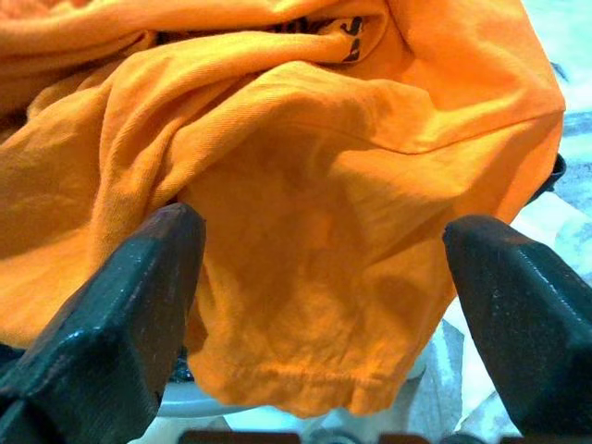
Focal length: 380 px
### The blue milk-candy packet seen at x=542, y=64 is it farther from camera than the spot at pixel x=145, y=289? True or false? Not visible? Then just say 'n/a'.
n/a

### does the camera sit more than 0.071 m from the spot at pixel x=6, y=267
True or false?
true

### what depth is the orange shirt seen at x=314, y=166 at
Use m. A rough figure will do. Not visible? Then just say 'n/a'.
0.13

### I want the one farther from the camera, the spot at pixel x=149, y=395 or the spot at pixel x=77, y=135.
spot at pixel x=77, y=135

